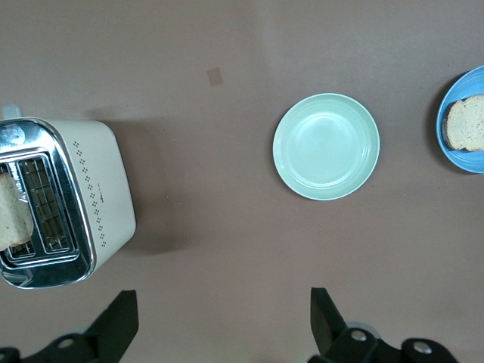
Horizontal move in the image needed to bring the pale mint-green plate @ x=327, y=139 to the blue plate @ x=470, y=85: right.
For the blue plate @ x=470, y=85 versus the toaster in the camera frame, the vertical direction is up.
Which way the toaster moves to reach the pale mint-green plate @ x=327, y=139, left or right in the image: right.
